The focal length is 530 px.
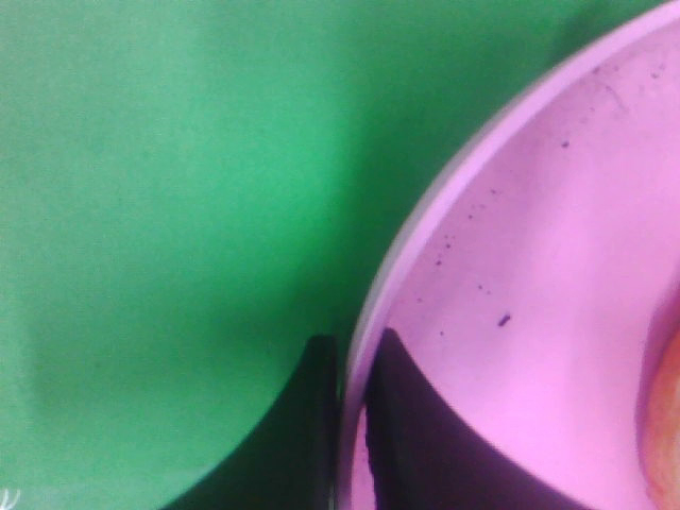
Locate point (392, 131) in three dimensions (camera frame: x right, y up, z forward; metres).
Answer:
(0.010, 0.020, 0.104)

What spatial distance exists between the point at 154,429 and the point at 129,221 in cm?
4.4

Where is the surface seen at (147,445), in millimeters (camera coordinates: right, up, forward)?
(-40, -43, 110)

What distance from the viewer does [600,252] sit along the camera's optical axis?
0.127 meters

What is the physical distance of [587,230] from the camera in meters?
0.125

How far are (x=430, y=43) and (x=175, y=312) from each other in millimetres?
71

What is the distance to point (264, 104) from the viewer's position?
9.8 centimetres

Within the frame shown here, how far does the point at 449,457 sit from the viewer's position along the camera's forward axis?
73mm

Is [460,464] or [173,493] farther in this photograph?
[173,493]

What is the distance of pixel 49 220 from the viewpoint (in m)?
0.096

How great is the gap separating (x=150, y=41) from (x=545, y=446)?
0.129 metres

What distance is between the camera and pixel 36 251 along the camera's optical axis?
0.097 m

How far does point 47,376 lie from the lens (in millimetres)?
103

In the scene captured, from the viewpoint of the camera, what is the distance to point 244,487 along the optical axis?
6.3 centimetres

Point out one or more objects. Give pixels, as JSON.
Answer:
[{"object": "burger", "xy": [670, 447]}]

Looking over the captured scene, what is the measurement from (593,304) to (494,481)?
0.077m

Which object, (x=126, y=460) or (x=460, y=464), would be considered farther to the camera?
(x=126, y=460)

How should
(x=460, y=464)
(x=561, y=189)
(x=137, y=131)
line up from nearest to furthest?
(x=460, y=464), (x=137, y=131), (x=561, y=189)
